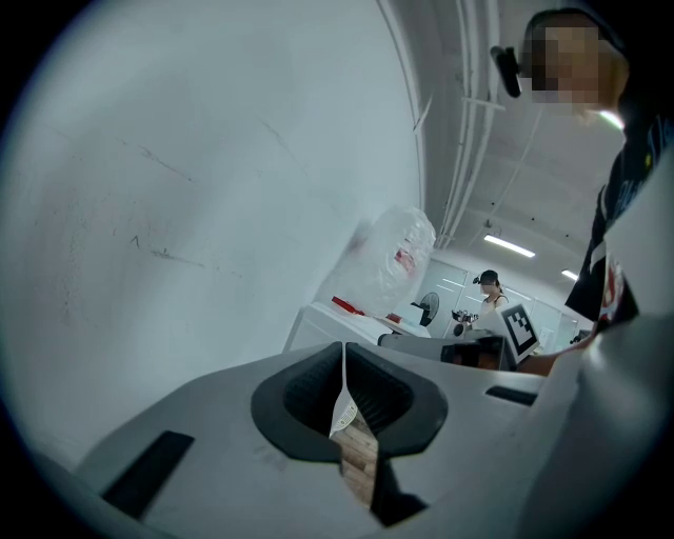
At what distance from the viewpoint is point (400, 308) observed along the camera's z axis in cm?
149.2

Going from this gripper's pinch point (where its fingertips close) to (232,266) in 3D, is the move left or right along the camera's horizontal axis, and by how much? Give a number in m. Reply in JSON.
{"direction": "left", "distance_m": 0.219}

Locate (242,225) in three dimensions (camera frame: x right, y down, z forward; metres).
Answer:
(-0.182, -0.082, 0.267)

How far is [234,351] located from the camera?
13.21 inches

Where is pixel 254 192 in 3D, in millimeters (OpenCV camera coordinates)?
(-160, -145, 261)

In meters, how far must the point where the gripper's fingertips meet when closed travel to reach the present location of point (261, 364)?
0.06

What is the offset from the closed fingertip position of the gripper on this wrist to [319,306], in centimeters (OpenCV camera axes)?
(-7.6, 7.6, 42.5)

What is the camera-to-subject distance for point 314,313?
1.650 ft

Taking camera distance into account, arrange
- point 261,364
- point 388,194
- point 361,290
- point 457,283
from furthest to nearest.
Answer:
point 457,283 > point 388,194 > point 361,290 > point 261,364

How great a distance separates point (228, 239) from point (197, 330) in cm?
19.4

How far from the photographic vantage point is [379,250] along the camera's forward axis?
0.55 metres

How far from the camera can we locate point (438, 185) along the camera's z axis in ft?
6.50

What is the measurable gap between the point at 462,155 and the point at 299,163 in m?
1.93

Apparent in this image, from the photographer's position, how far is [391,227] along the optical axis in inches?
22.55

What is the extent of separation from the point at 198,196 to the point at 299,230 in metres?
0.24

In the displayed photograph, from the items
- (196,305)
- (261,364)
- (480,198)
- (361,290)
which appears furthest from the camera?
(480,198)

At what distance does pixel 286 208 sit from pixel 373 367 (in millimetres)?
351

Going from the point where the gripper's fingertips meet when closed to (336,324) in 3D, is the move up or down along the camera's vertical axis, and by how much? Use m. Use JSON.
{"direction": "down", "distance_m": 0.115}

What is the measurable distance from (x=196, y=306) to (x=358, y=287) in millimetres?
446

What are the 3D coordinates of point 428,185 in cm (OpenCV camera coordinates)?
(128.4, -121.4, 198.2)

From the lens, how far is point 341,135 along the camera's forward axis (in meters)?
0.37

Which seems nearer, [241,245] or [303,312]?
[241,245]

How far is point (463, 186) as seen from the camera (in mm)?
1638

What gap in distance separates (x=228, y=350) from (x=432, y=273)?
13.950 ft

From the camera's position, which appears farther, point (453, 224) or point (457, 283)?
point (457, 283)

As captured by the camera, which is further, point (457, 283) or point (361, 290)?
point (457, 283)

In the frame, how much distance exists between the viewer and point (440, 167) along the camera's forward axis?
5.554 ft
